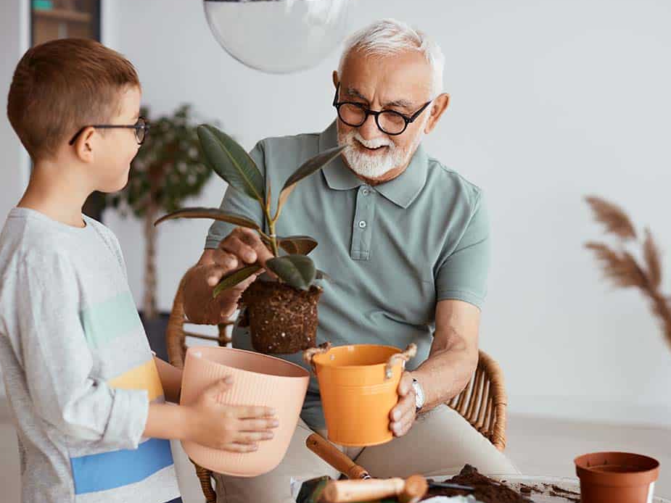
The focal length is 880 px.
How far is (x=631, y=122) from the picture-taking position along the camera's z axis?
4.02m

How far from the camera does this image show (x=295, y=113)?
4509 mm

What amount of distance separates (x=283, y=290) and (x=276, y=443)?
0.76ft

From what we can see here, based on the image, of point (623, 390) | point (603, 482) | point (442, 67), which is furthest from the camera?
point (623, 390)

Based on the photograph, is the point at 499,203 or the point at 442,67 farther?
the point at 499,203

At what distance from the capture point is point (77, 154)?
131 centimetres

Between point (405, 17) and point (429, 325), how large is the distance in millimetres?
2655

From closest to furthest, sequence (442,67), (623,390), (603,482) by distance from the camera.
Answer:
(603,482) → (442,67) → (623,390)

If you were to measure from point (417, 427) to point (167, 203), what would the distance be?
2.87m

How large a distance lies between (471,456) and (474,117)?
269 cm

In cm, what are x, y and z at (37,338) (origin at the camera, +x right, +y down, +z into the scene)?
(-41, 12, 122)

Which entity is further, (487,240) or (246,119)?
(246,119)

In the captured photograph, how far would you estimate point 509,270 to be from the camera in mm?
4217

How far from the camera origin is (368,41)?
1.89 m

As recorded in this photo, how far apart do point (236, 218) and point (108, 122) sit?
0.24 metres

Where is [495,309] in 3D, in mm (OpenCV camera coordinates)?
(780, 280, 4272)

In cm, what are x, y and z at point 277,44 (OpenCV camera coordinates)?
(-10, -37, 156)

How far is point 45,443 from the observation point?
4.31 ft

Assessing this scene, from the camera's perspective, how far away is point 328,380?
4.11ft

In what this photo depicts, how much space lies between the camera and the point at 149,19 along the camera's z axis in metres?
4.76

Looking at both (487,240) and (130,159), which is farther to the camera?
(487,240)

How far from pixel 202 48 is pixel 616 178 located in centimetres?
221

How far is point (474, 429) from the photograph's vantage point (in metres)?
1.91
